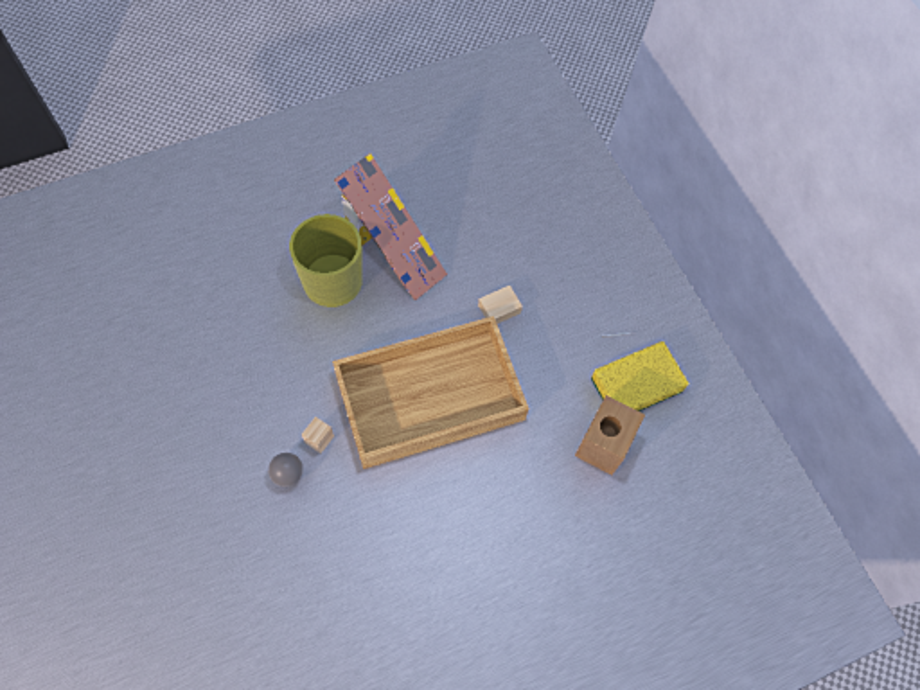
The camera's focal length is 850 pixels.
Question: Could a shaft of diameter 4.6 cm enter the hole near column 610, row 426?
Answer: Nope

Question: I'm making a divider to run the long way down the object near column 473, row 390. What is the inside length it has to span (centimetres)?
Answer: 20.9 cm

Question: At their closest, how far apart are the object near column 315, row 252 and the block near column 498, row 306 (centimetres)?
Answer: 16.5 cm

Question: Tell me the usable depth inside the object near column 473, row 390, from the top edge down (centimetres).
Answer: 3.7 cm

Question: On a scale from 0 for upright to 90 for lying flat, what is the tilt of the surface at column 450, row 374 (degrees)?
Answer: 90°

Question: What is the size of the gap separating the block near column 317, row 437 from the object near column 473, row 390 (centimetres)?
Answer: 2.4 cm

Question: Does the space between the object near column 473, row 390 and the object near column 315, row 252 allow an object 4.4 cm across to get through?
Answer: Yep

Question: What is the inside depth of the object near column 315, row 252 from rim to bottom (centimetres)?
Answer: 9.2 cm

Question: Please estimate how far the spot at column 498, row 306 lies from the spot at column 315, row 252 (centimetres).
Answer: 26.6 cm

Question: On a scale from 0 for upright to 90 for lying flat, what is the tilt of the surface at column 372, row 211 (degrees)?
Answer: 50°

